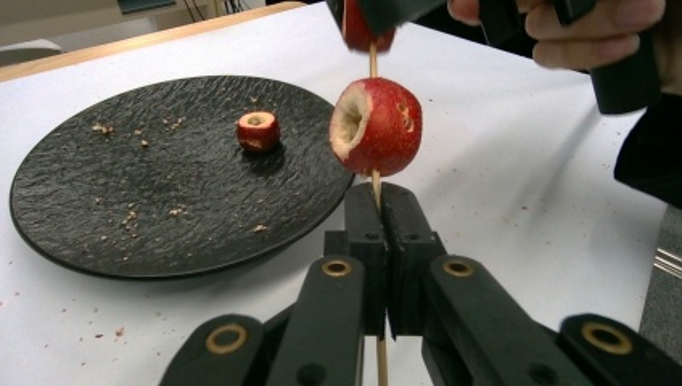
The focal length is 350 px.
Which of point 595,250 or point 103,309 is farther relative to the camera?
point 595,250

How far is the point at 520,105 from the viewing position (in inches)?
13.51

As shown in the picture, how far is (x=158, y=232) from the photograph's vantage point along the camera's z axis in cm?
19.0

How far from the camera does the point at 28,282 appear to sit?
17.8 centimetres

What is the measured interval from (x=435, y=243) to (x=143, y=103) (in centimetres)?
27.9

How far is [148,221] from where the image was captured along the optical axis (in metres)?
0.197

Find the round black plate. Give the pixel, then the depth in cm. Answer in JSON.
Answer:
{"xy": [97, 200], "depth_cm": 20.3}

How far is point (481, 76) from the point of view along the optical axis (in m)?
0.389

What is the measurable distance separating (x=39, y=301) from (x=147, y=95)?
173 millimetres

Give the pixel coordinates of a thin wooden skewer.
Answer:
(373, 65)

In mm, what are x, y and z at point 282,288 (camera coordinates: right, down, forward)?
(-31, 50, 184)

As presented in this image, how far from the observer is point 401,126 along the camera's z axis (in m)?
0.087

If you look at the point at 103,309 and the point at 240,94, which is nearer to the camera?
the point at 103,309

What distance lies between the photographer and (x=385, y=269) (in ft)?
0.262

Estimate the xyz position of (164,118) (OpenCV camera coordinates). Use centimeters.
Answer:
(-13.8, -5.9, 27.1)

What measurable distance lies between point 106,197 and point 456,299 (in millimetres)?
217

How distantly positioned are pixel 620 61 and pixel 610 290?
12.1 centimetres

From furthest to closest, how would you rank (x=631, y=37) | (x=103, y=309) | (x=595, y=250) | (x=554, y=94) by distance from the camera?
1. (x=554, y=94)
2. (x=595, y=250)
3. (x=103, y=309)
4. (x=631, y=37)

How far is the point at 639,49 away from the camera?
15.5 cm
